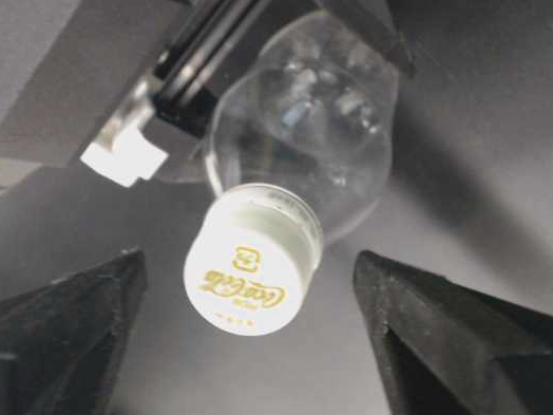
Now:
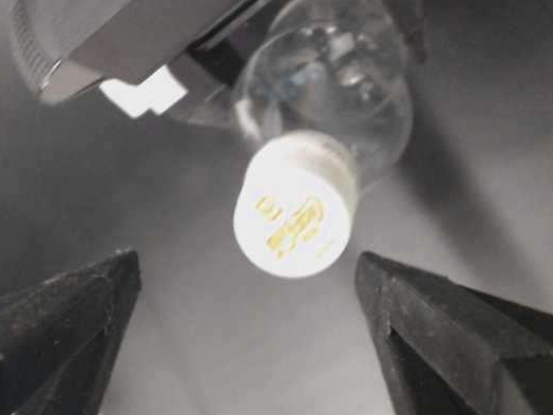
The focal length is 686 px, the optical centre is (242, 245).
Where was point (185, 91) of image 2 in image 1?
[166, 154]
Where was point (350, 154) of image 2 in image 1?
[305, 199]
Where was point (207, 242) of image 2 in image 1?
hidden
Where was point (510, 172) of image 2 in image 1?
[525, 176]
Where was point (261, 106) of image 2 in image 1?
[224, 159]
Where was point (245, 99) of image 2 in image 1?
[211, 154]
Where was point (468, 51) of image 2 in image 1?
[455, 60]
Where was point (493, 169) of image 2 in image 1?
[507, 175]
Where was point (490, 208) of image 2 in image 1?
[512, 216]
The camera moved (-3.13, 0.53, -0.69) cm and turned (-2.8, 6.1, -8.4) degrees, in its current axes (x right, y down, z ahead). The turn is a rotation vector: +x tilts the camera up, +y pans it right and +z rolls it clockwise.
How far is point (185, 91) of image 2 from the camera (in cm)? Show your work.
Same point in image 1: (166, 154)
Lens distortion: small
Corrected for the turn = (166, 154) rotated by (2.8, -6.1, 8.4) degrees = (107, 102)
Shift in x = 107 - 185 = -78 px
Pixels from centre = 107 - 242 = -135 px
Depth = (focal length * move right - pixels from centre * move ahead) / shift = (686 * (-3.13) - (-135) * (-0.69)) / (-78) = (-2147.18 - 93.15) / (-78) = -2240.33 / (-78) = 28.7 cm
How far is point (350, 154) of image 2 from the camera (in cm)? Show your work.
Same point in image 1: (305, 199)
Lens distortion: small
Corrected for the turn = (305, 199) rotated by (2.8, -6.1, 8.4) degrees = (241, 170)
Shift in x = 241 - 350 = -109 px
Pixels from centre = 241 - 242 = -1 px
Depth = (focal length * move right - pixels from centre * move ahead) / shift = (686 * (-3.13) - (-1) * (-0.69)) / (-109) = (-2147.18 - 0.69) / (-109) = -2147.87 / (-109) = 19.7 cm
